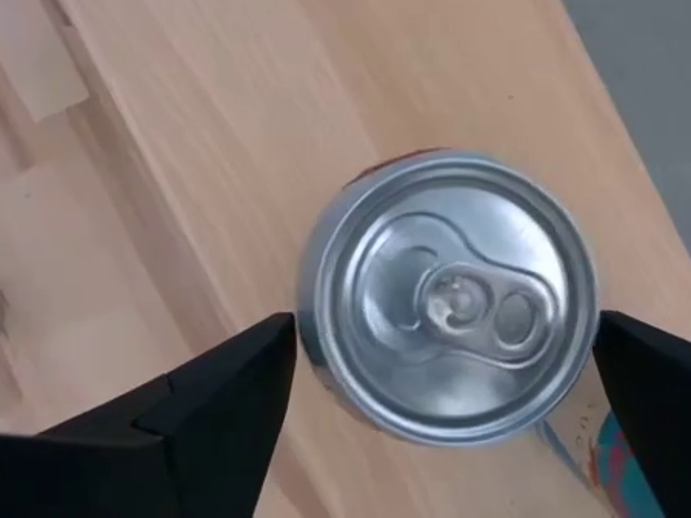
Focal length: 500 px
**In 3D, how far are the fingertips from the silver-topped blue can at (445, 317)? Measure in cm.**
1.3 cm.

